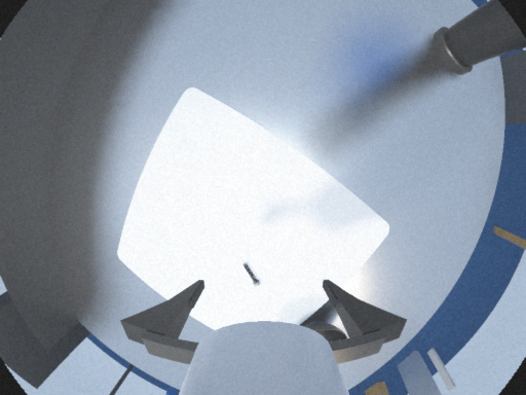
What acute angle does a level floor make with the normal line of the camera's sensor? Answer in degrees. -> approx. 78 degrees
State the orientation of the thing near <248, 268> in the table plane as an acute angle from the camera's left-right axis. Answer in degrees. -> approx. 63 degrees
